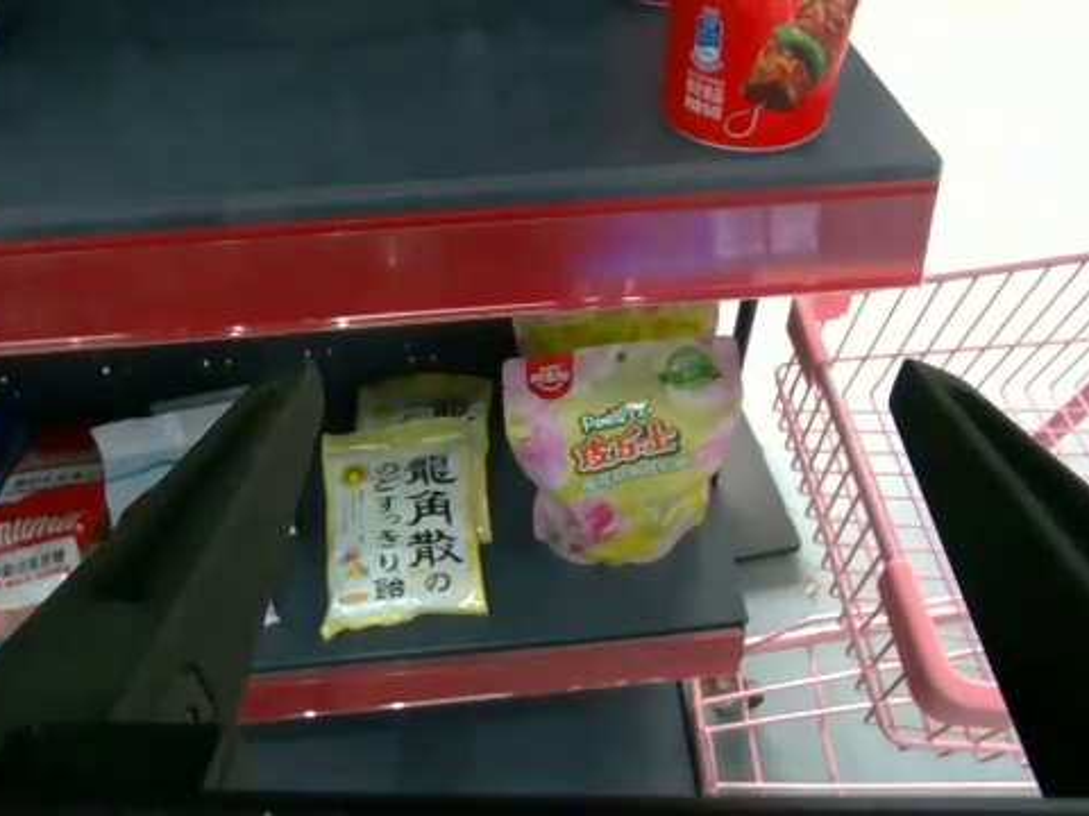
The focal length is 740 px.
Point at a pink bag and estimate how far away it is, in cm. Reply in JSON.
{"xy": [622, 454], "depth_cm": 55.9}
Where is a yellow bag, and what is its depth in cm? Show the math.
Position in the image: (409, 533)
Edge pixels: (387, 430), (405, 619)
Size in pixels = √((405 - 387)² + (619 - 430)²) = 190 px
Physical size ≈ 17.3 cm
Depth = focal length · physical size / size in pixels = 740 · 17.3 / 190 = 67.4 cm
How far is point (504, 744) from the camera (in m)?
0.926
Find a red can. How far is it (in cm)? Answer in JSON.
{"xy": [754, 66], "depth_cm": 26.7}
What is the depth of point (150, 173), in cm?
27.9
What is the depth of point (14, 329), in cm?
26.6
